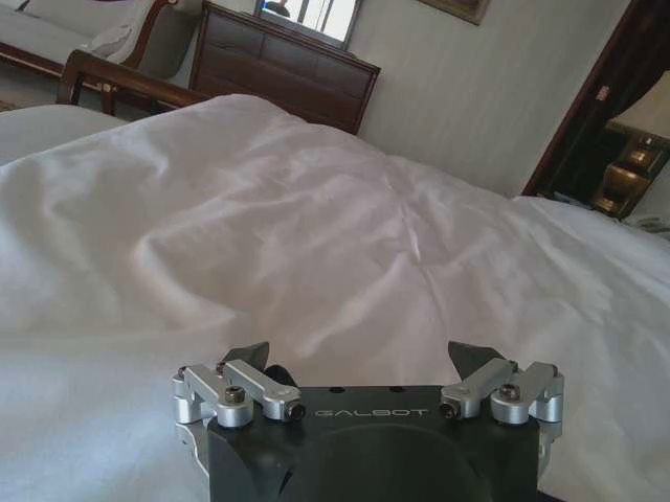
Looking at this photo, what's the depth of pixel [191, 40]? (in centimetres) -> 274.3 centimetres or so.
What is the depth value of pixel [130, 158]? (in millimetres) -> Roughly 520 millimetres.
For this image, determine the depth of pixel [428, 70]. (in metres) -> Its depth is about 3.123 metres.
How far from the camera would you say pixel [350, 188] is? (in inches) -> Somewhere near 30.5 inches.
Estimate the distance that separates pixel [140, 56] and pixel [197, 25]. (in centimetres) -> I get 50.5 centimetres.
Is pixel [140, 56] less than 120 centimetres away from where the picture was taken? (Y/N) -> N
